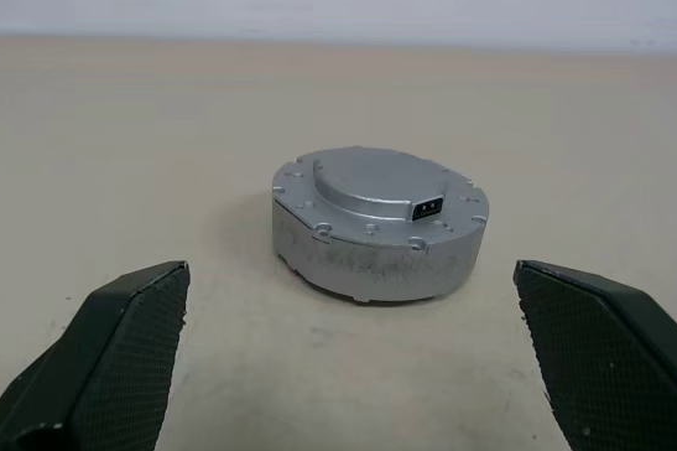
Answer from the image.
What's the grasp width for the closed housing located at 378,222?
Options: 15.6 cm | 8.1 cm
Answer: 8.1 cm
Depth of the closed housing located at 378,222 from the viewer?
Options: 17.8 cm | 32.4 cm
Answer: 17.8 cm
